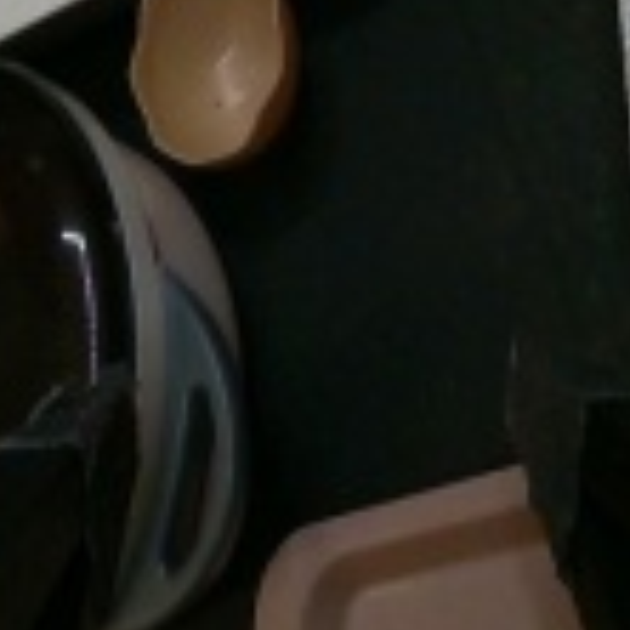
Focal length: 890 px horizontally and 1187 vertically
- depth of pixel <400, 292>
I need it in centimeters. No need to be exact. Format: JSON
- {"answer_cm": 22}
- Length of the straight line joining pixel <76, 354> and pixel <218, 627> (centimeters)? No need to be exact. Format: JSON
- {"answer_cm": 8}
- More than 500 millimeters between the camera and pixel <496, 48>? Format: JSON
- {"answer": false}
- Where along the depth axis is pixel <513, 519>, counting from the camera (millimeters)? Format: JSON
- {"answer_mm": 190}
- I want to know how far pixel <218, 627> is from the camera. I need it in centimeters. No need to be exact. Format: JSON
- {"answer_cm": 23}
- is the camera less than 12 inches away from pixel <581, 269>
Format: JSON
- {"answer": true}
